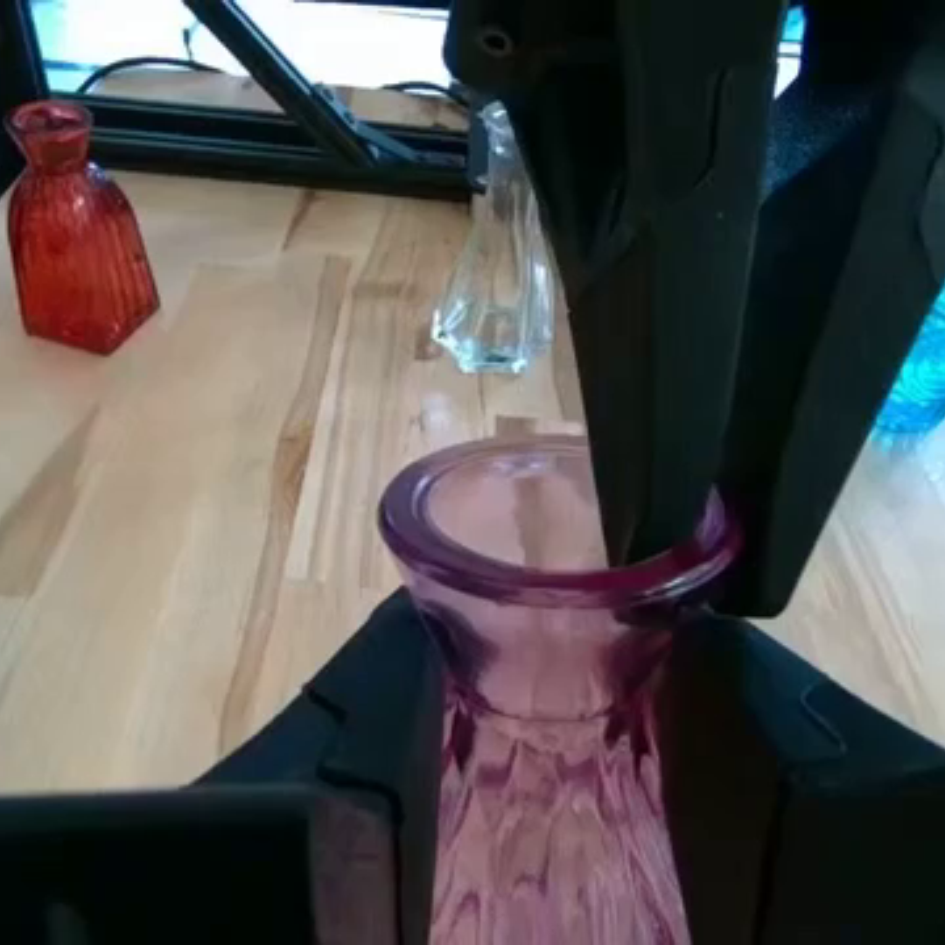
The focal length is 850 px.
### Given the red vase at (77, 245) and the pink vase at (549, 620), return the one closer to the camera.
pink vase

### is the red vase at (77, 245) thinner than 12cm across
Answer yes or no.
yes

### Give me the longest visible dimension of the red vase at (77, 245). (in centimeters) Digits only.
11.8

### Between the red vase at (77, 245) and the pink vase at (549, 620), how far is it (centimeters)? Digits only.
40.1

